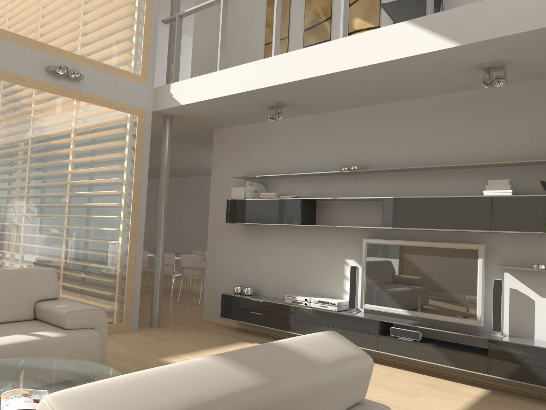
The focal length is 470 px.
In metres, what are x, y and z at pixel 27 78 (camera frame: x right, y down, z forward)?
(-2.48, -1.28, 4.79)

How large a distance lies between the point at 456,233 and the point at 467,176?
54 cm

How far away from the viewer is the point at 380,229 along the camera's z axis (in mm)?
5005

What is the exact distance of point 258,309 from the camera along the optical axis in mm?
5611

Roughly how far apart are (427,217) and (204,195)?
875 cm

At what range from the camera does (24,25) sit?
4.77 meters

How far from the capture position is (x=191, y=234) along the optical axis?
1271 cm

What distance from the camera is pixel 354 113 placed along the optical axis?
17.5 feet

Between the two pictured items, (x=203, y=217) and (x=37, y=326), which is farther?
(x=203, y=217)

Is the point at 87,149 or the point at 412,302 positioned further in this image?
the point at 87,149

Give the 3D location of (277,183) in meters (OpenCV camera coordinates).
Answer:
(0.06, -0.27, 5.97)

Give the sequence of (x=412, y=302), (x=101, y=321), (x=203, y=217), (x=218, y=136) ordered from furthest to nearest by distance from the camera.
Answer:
(x=203, y=217) > (x=218, y=136) > (x=412, y=302) > (x=101, y=321)

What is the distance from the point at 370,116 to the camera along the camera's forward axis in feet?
17.0

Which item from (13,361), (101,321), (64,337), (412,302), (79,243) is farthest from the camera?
(79,243)

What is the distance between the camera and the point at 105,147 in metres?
5.45

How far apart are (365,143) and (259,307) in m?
2.26

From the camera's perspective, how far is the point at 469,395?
12.7 feet

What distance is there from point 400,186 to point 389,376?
1863 millimetres

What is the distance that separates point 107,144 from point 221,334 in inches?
103

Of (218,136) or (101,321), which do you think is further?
(218,136)

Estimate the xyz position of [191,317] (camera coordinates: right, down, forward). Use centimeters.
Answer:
(-117, 160, 676)

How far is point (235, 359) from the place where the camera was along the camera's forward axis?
4.90 feet

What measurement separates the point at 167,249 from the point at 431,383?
10158 mm
